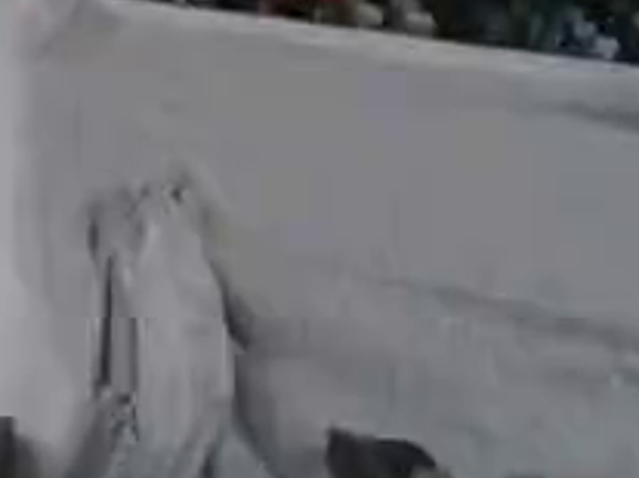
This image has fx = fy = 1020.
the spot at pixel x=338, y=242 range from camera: 35 centimetres
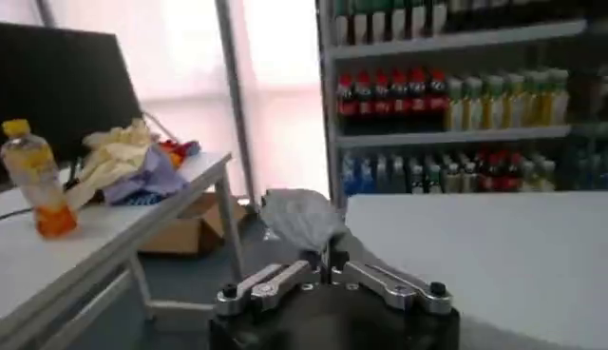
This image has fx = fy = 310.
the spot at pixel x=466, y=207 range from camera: 55 centimetres
